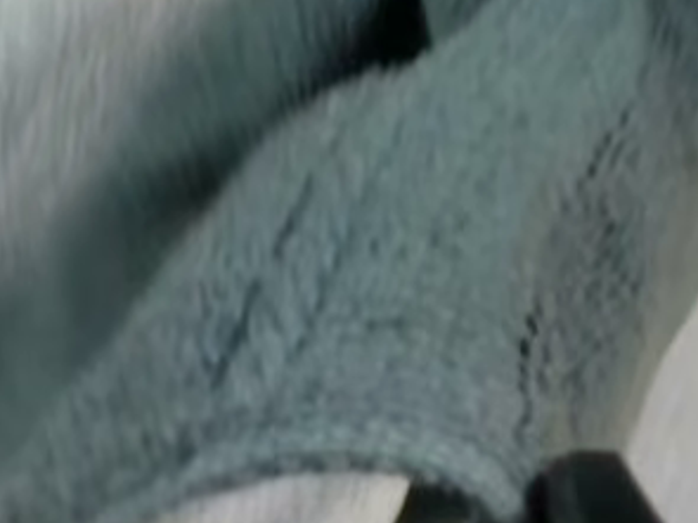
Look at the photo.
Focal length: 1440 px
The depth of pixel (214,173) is 13.6 inches.
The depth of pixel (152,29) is 14.6 inches.
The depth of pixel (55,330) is 13.4 inches.
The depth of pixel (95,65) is 14.3 inches.
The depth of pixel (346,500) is 14.3 inches.
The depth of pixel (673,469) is 16.3 inches.
